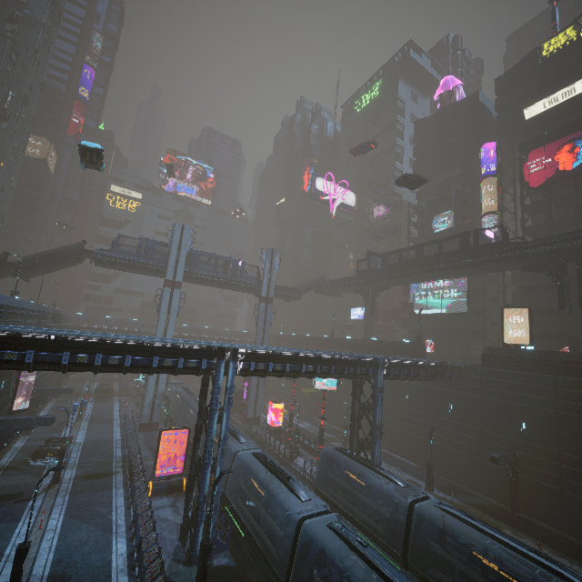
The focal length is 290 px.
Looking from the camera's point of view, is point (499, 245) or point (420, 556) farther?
point (499, 245)

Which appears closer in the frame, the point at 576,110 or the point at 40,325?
the point at 40,325

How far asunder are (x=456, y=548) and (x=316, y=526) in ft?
25.5

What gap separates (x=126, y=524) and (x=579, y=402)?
1371 inches

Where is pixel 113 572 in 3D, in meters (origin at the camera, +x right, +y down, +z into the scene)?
(-9.29, 14.71, 15.21)

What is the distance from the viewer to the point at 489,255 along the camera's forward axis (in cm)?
3166

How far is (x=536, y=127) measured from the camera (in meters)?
39.7

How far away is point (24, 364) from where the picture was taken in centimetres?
1369

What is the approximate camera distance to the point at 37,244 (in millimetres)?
78125

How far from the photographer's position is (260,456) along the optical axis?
61.6 feet

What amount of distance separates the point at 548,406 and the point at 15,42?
3632 inches

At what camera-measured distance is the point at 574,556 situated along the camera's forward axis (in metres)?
20.1

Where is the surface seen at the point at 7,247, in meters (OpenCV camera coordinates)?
(-66.32, -10.11, 68.12)

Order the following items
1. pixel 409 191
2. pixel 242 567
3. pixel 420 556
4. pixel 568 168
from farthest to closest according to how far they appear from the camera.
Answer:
pixel 409 191, pixel 568 168, pixel 242 567, pixel 420 556

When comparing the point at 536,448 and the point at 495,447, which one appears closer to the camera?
the point at 536,448

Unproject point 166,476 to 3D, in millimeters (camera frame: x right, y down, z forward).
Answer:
(-9811, 14627, 23000)

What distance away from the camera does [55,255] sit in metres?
34.2

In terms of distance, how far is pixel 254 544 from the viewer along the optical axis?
15.6m

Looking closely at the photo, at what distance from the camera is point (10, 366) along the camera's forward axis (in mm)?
13266

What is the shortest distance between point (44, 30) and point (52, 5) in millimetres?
6359

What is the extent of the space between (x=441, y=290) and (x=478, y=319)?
661cm

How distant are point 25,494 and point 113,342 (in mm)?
16811

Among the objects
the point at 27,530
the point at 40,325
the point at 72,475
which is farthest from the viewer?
the point at 40,325
